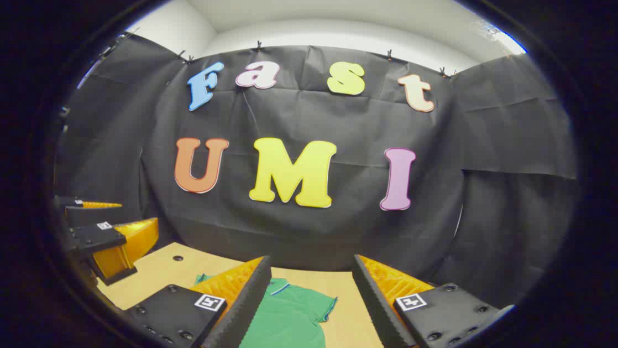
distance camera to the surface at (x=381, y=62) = 0.912 m
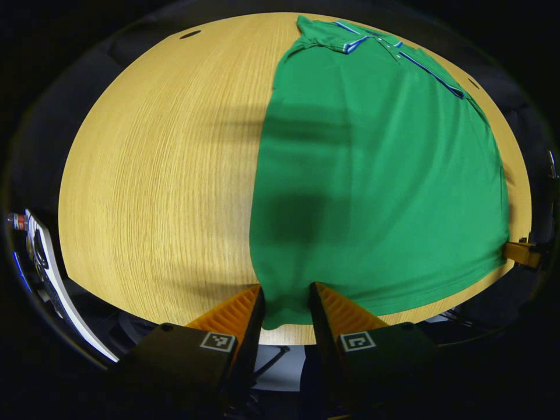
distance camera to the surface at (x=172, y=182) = 0.141 m
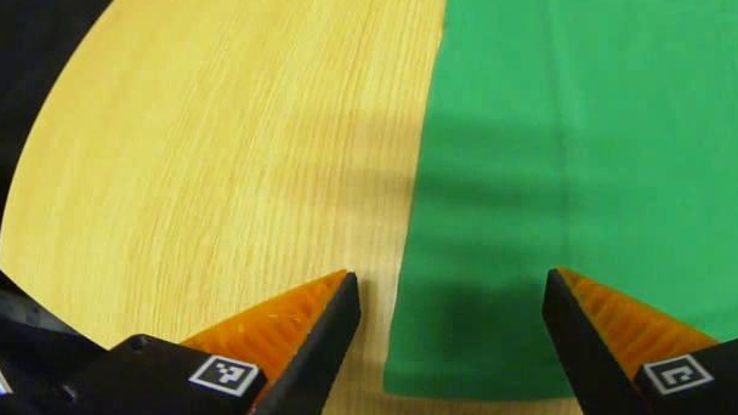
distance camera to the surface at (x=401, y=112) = 0.202 m
